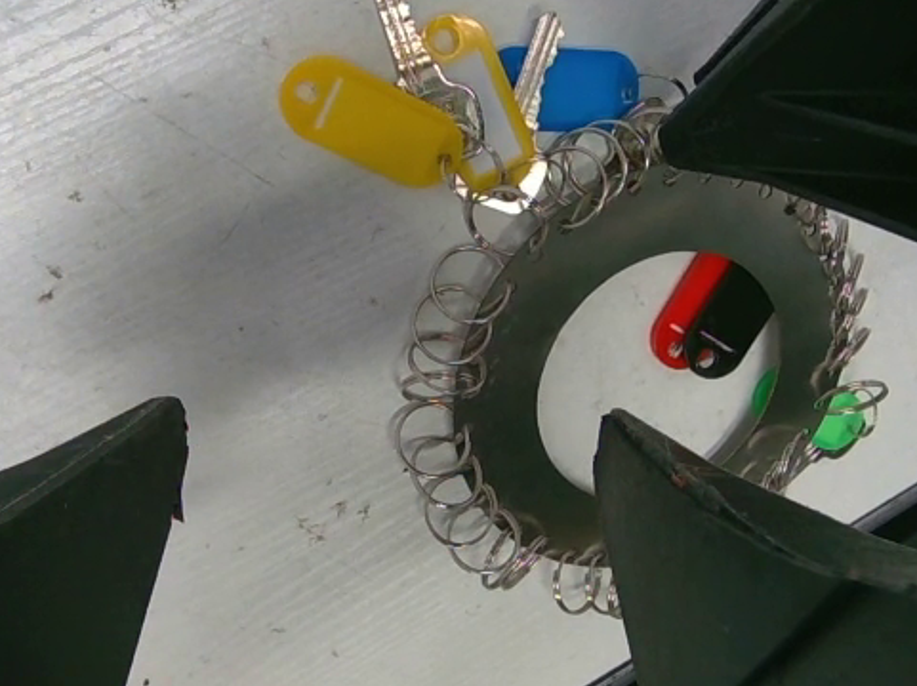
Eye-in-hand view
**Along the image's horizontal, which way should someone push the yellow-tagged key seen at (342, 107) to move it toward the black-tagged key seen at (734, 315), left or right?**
right

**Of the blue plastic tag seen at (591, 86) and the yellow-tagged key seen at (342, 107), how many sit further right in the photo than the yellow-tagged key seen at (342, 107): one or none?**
one

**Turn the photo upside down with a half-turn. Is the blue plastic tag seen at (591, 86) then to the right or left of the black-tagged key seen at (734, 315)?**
right

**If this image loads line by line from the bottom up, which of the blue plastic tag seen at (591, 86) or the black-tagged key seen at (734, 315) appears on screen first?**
the black-tagged key

